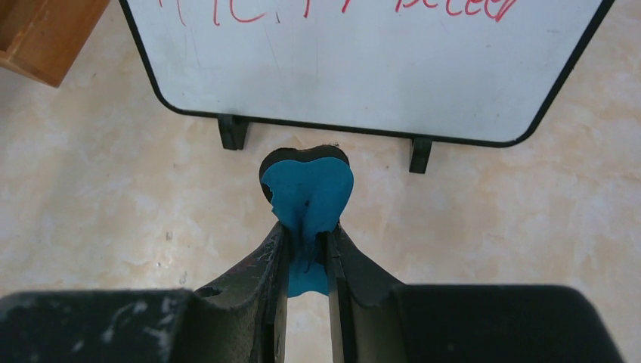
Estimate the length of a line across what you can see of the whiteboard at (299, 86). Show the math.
Physical span ~ 29.8 cm
Opposite edges: (152, 86), (561, 86)
Apparent span = 561 - 152 = 409 px
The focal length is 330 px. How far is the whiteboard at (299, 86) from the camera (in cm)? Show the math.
Distance = focal length * physical span / apparent span = 330 * 29.8 / 409 = 24.0 cm
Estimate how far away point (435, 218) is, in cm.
27.1
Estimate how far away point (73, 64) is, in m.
0.313
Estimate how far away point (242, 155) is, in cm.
28.7
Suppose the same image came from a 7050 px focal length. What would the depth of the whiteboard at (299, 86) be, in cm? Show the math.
Distance = focal length * physical span / apparent span = 7050 * 29.8 / 409 = 513.7 cm
